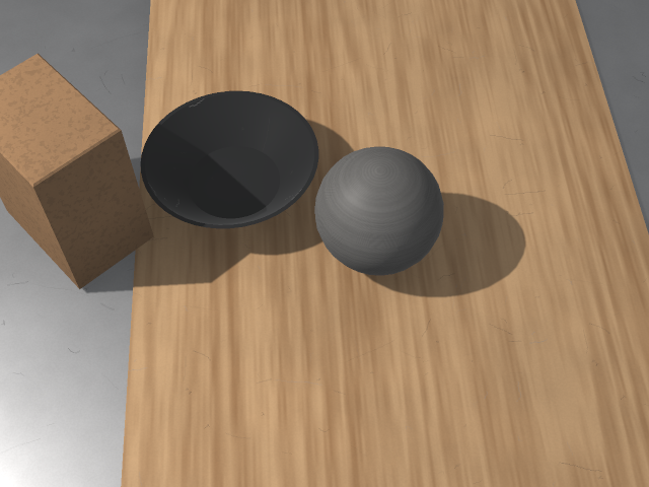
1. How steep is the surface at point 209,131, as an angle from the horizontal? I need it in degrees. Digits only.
47
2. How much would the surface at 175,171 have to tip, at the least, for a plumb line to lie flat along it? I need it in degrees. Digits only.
44
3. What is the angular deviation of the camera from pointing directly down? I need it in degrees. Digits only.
35
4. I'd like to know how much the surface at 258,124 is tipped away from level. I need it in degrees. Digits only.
47
